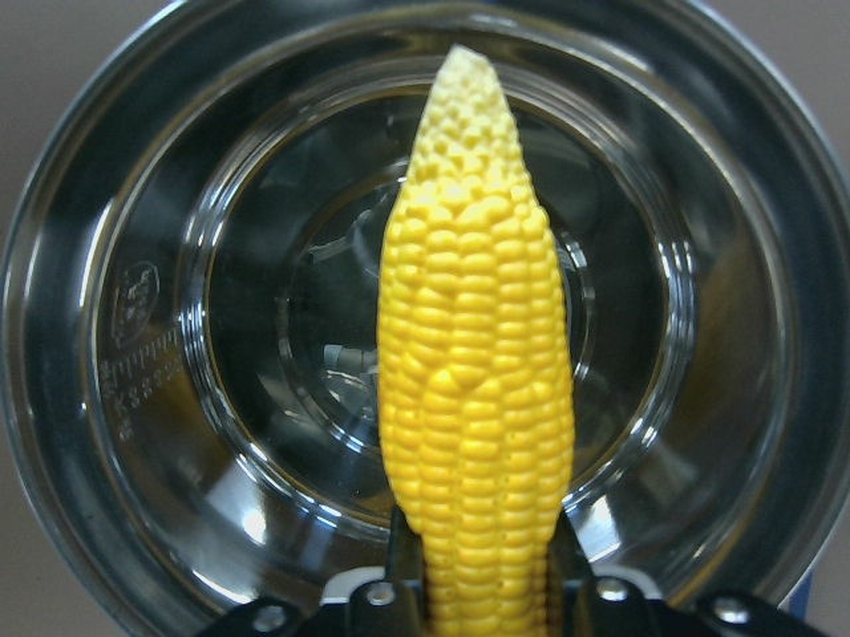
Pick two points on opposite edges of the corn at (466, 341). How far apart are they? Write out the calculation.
True span ≈ 4.0 cm
Edges: (379, 343), (565, 339)
Span in the image = √((565 − 379)² + (343 − 339)²) = 186 px
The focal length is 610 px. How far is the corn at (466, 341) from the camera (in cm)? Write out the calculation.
Distance = focal length × true span / span in the image = 610 × 4.0 / 186 = 13.1 cm
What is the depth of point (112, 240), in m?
0.17
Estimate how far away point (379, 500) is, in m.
0.27
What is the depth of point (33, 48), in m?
0.27
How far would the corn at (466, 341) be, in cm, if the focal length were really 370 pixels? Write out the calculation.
Distance = focal length × true span / span in the image = 370 × 4.0 / 186 = 8.0 cm
